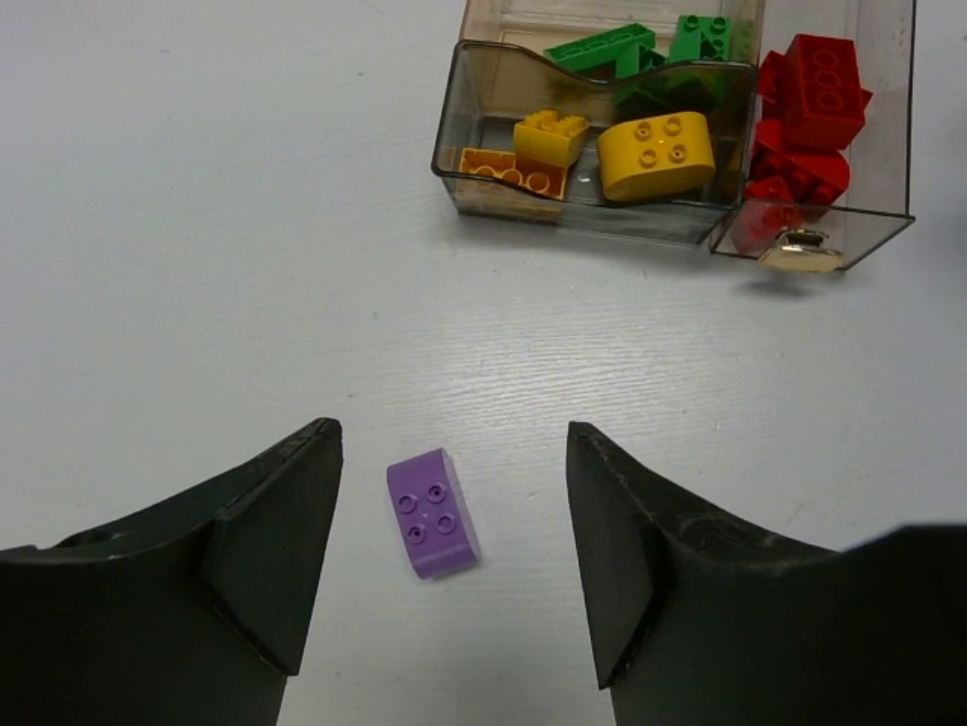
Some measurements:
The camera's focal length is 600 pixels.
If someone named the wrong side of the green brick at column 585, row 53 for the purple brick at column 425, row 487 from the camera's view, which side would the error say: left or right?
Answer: right
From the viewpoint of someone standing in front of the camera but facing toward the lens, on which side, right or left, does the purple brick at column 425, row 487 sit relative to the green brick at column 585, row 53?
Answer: right
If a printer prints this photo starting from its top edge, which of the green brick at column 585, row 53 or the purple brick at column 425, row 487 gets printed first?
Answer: the green brick
